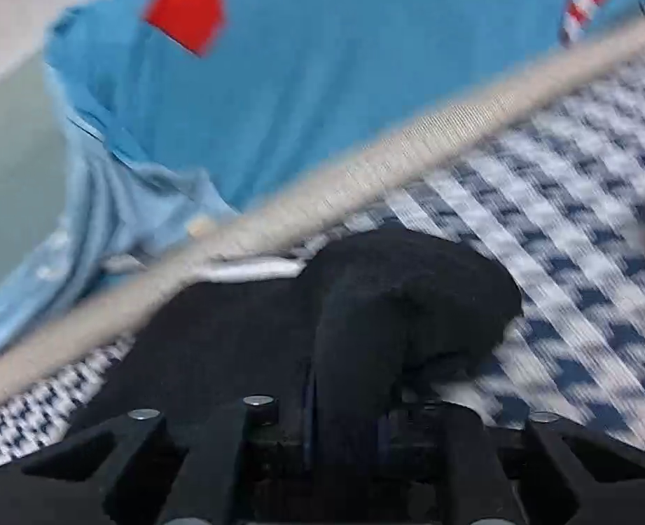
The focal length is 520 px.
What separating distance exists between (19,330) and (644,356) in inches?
13.12

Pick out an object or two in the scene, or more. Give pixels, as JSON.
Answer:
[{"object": "black garment", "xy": [405, 302]}]

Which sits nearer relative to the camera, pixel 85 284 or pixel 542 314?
pixel 542 314

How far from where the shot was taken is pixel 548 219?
0.704 ft

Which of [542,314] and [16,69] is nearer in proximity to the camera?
[542,314]

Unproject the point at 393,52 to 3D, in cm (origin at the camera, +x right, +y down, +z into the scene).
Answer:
(4.2, -12.5, 29.2)

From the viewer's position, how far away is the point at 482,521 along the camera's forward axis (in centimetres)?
5.8

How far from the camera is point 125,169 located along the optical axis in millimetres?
281

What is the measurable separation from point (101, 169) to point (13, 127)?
74 mm

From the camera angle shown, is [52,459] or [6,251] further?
[6,251]

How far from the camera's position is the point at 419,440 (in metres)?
0.090

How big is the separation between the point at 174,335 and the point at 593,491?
0.560ft

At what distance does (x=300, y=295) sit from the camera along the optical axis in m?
0.183

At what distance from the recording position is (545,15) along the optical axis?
293 mm

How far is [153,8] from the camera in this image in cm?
27.3

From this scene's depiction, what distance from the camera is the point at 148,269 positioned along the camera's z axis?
0.968 ft

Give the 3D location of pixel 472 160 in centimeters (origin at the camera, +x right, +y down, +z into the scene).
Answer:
(8.1, -5.5, 27.0)

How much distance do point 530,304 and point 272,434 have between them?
13.2 cm
